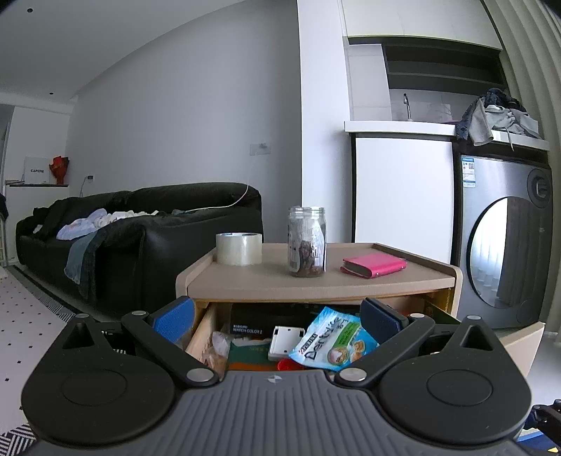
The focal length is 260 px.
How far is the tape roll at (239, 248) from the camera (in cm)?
50.9
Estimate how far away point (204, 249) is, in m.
1.105
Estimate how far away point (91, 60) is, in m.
2.154
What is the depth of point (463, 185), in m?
0.893
